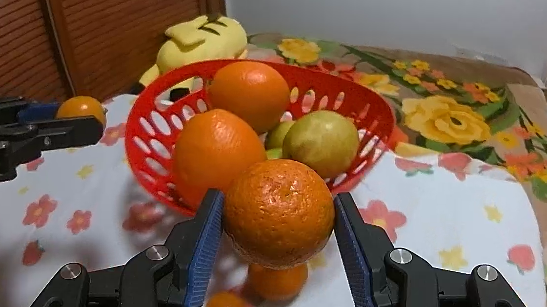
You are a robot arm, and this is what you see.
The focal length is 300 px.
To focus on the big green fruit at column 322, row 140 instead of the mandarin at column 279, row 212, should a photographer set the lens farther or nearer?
farther
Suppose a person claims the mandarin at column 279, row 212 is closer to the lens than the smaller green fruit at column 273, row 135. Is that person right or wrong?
right
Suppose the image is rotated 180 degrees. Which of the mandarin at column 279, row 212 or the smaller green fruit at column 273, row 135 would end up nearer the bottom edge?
the smaller green fruit
